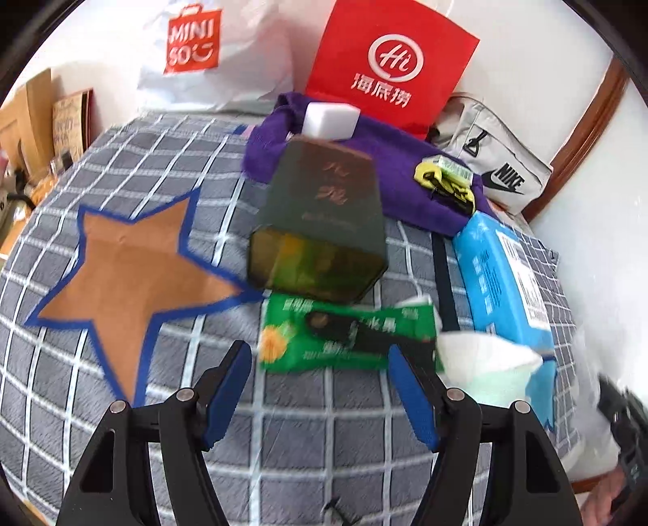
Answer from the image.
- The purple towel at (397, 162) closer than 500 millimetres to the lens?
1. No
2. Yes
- 2.
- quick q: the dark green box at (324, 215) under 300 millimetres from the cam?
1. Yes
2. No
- 1.
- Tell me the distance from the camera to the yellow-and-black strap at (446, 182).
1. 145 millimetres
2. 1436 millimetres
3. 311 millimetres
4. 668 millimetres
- 3.
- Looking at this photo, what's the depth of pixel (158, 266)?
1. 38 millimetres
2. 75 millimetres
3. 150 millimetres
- 3.
